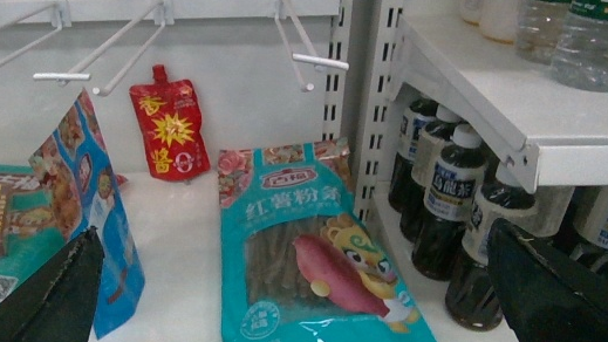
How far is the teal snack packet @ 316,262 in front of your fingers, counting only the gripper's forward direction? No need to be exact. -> Looks like 29 cm.
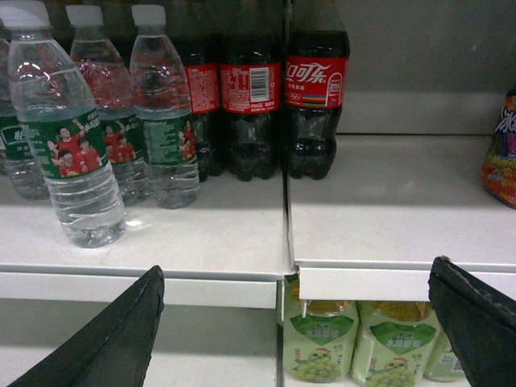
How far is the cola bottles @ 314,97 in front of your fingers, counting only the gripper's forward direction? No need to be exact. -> Looks like 33 cm.
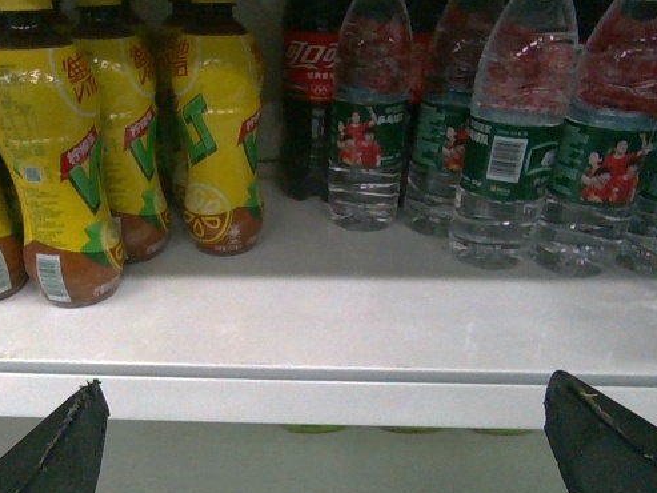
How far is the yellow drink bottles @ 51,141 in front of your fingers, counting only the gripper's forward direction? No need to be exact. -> Looks like 24 cm.
